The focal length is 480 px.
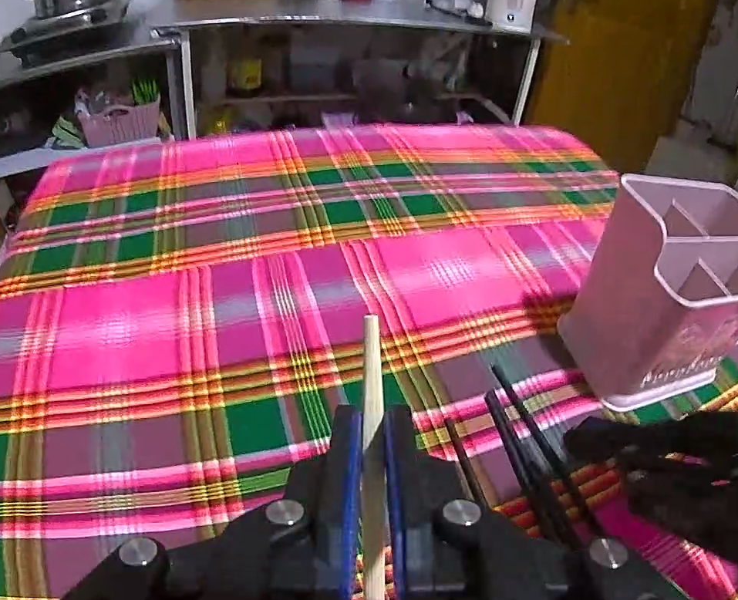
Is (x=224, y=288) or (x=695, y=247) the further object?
(x=224, y=288)

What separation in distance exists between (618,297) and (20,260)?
0.509 metres

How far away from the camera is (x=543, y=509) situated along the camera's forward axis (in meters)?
0.259

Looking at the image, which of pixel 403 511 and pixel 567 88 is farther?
pixel 567 88

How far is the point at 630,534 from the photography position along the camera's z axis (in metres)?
0.244

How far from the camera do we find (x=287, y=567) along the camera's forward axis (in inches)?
2.77

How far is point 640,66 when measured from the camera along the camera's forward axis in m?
1.500

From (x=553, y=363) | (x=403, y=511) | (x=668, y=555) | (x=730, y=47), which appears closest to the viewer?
(x=403, y=511)

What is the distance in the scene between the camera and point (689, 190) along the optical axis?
0.999 ft

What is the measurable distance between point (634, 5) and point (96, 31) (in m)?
1.739

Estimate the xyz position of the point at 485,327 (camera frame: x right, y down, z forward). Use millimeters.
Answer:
(90, 21, 360)

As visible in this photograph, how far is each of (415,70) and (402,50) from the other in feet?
0.279

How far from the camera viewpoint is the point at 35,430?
25.1 cm

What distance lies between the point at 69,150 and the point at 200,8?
0.530 metres

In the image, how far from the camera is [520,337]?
1.167 feet

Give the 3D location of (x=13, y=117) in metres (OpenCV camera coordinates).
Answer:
(-1.009, -0.513, 0.986)

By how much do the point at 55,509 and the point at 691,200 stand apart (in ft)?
1.649

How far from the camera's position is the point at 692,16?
54.06 inches

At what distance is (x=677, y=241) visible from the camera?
0.878ft

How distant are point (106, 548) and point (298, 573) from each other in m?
0.219

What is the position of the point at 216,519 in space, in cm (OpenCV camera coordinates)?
(-8.7, 12.4, 23.8)

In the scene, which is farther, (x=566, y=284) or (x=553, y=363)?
(x=566, y=284)

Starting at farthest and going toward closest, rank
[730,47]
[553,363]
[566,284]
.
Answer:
[730,47], [566,284], [553,363]
